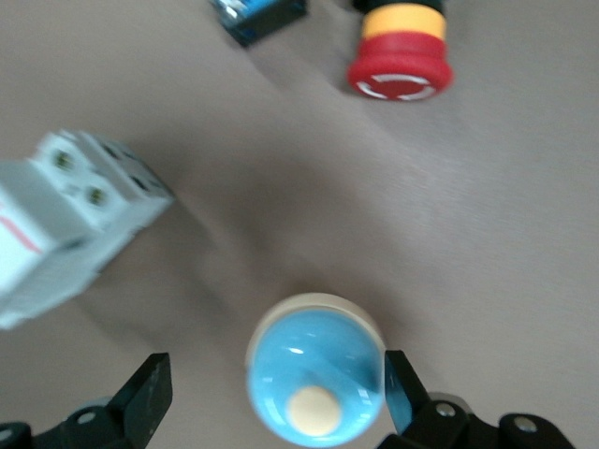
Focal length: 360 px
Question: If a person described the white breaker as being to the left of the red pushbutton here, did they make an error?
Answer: No.

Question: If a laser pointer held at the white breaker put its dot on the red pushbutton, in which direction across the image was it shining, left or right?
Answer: Right.

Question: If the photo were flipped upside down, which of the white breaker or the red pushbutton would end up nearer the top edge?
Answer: The white breaker.

